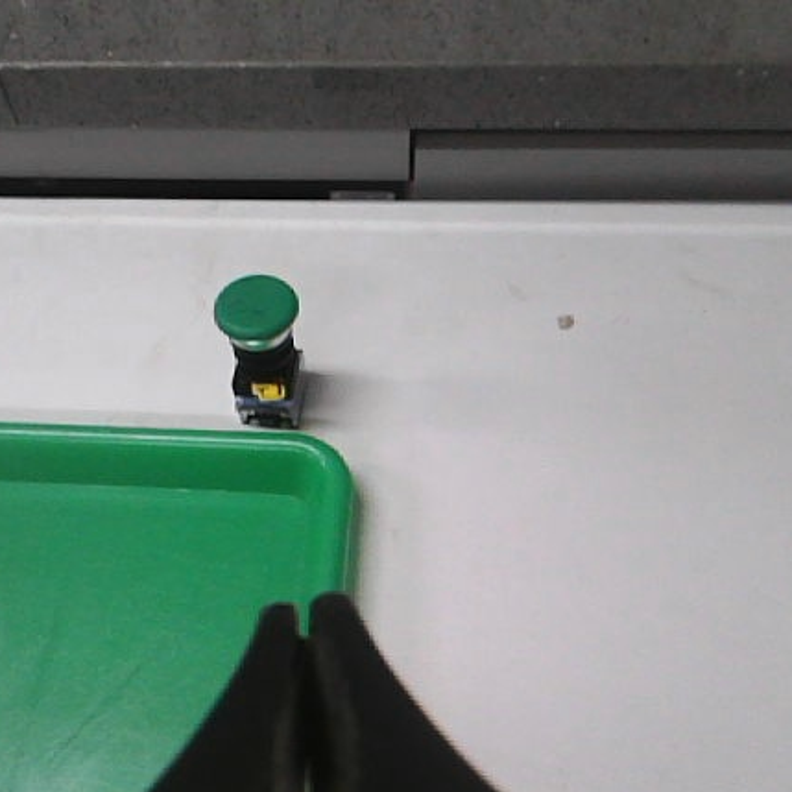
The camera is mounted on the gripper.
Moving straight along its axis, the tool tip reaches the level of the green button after 29.4 cm.
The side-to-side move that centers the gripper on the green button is 2.3 cm to the left.
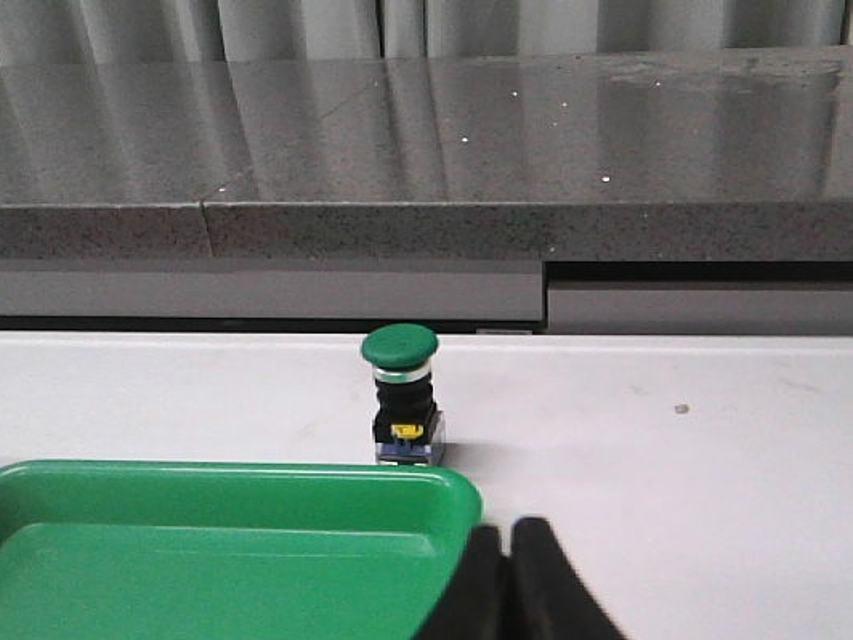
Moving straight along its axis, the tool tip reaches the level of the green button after 26.5 cm.
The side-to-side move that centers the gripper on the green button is 5.4 cm to the left.
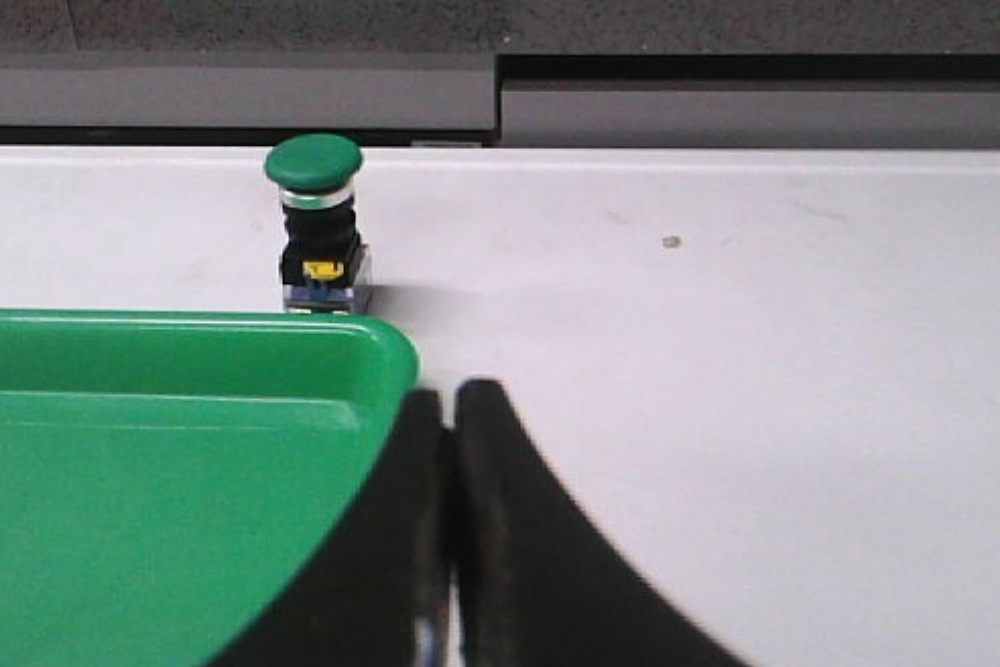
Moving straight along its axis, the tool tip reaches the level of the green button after 26.5 cm.
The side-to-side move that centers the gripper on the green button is 5.4 cm to the left.
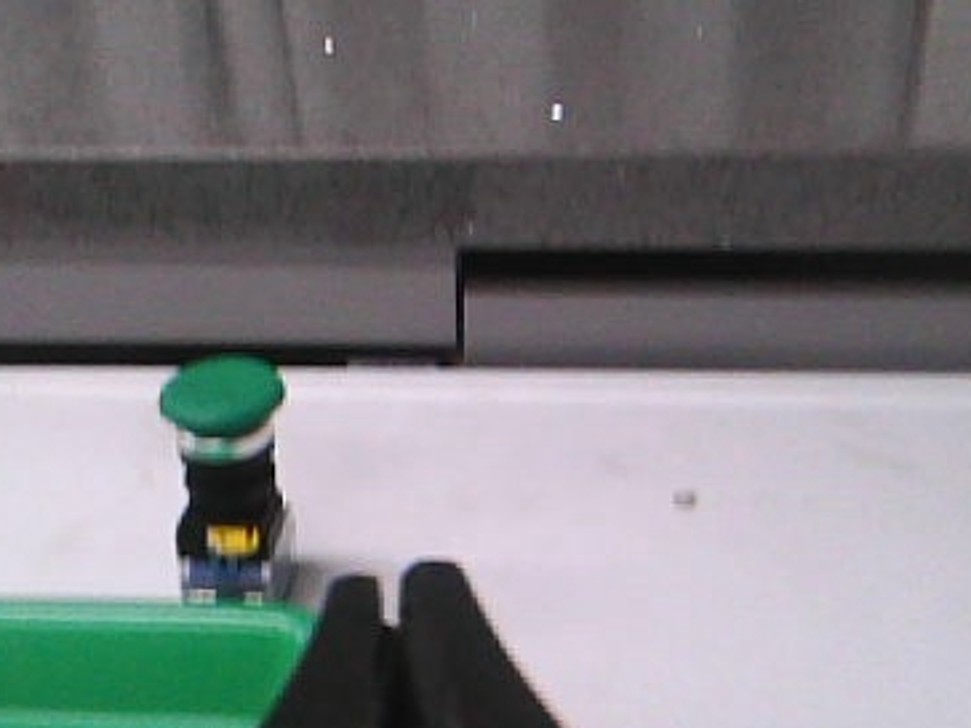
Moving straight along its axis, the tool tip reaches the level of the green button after 25.7 cm.
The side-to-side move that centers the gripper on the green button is 5.3 cm to the left.
